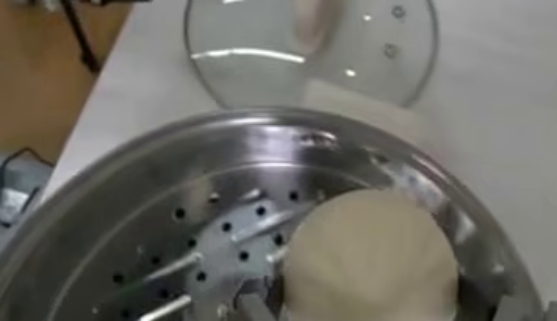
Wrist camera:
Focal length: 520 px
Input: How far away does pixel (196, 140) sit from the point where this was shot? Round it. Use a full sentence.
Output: The estimated depth of pixel (196, 140) from the camera is 0.31 m.
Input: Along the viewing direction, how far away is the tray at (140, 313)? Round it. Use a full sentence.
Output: The distance between the lens and the tray at (140, 313) is 0.33 m.
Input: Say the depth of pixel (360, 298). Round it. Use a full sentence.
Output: Pixel (360, 298) is at a depth of 0.22 m.
